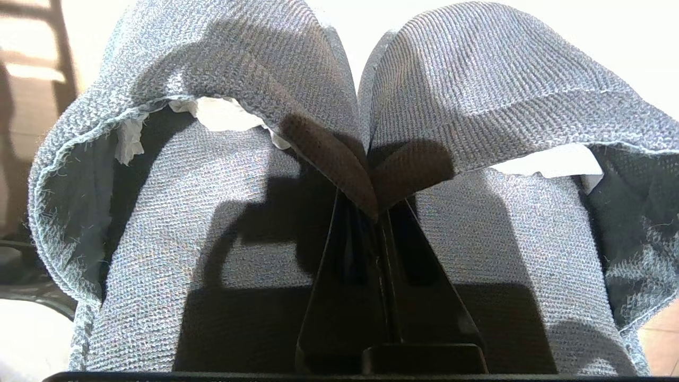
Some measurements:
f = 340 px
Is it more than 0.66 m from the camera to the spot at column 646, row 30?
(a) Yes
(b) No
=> (b) No
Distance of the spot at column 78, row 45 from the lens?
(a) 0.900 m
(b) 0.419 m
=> (b) 0.419 m
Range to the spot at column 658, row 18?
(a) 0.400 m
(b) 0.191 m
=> (a) 0.400 m
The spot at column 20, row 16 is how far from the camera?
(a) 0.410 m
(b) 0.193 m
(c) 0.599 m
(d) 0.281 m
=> (a) 0.410 m
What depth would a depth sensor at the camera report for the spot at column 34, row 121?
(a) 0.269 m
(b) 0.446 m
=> (b) 0.446 m
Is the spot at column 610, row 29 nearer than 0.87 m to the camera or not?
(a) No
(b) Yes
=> (b) Yes
